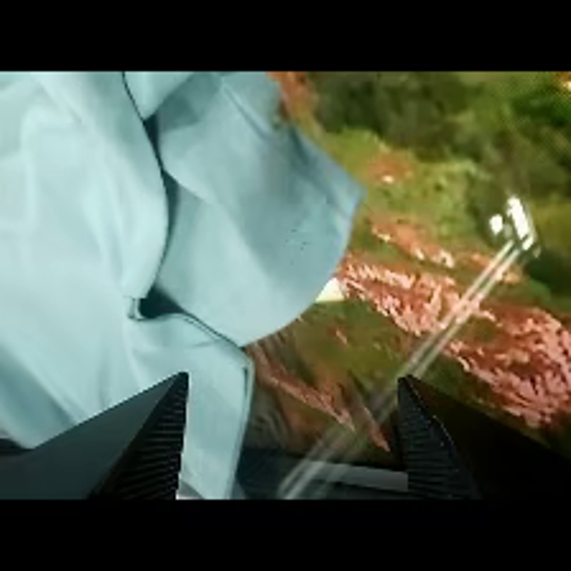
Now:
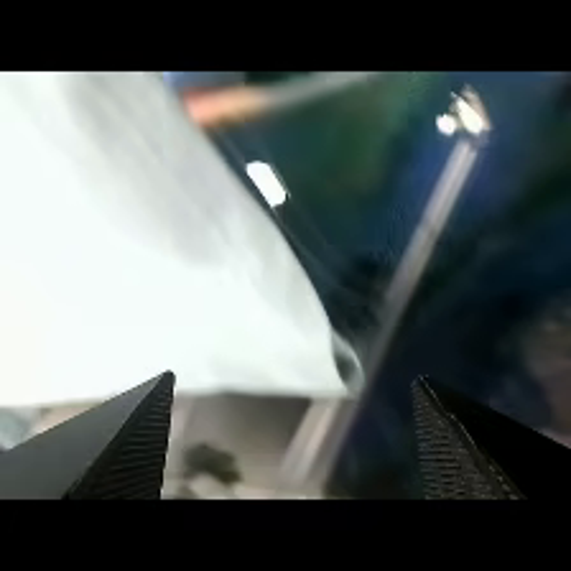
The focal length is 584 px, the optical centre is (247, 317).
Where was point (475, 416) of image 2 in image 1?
on the gripper
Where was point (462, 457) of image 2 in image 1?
on the gripper
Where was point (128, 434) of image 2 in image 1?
on the gripper
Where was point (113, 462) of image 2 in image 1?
on the gripper
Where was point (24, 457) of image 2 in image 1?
on the gripper
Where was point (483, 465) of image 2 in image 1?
on the gripper
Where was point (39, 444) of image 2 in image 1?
on the gripper
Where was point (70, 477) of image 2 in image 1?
on the gripper
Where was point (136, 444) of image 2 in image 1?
on the gripper
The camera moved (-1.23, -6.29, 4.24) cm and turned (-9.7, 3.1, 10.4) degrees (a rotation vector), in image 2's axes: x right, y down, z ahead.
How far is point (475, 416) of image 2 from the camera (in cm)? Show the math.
Match in image 1: it moves with the camera, so can't triangulate
Estimated depth ≈ 14.2 cm
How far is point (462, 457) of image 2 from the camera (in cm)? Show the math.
Match in image 1: it moves with the camera, so can't triangulate
Estimated depth ≈ 13.5 cm
